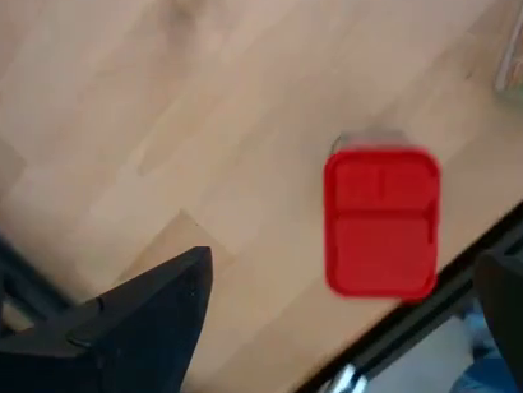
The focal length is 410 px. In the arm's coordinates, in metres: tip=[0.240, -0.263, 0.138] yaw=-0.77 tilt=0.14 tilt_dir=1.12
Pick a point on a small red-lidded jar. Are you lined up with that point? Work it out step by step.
Small red-lidded jar: pixel (383, 175)
Spot straight below the gripper: (335, 207)
Gap right in the image ≈ 0.019 m
Gap up in the image ≈ 0.013 m
Image right, in the arm's axes = (cos(yaw), sin(yaw)) = (cos(-0.77), sin(-0.77)) = (0.718, -0.696)
Image up, in the arm's axes = (-sin(yaw), cos(yaw)) = (0.696, 0.718)
Move = gap right · image right + gap up · image up = 0.019 · (0.718, -0.696) + 0.013 · (0.696, 0.718) = (0.023, -0.004) m
New position = tip + move = (0.240, -0.263) + (0.023, -0.004) = (0.263, -0.267) m
Length of the move = √(0.023² + (-0.004)²) = 0.023 m
Lined up (within 0.02 m)? 0.023 ≥ 0.02, so no
